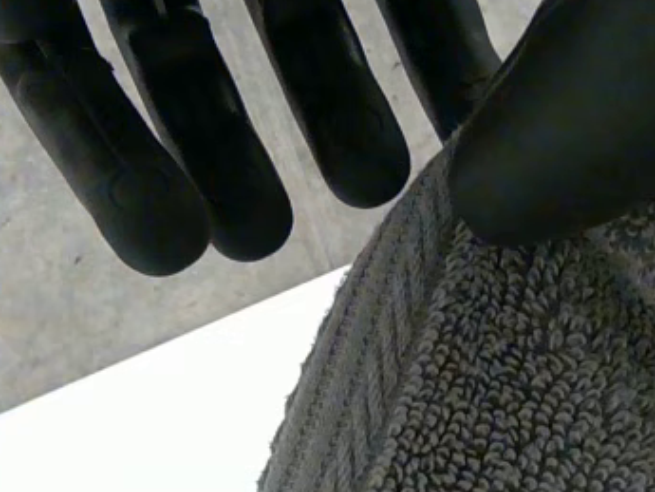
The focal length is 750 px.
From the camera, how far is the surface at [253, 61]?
Around 68.9 cm
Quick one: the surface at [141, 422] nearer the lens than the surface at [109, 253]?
Yep
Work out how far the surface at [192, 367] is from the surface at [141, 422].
Around 7.8 cm
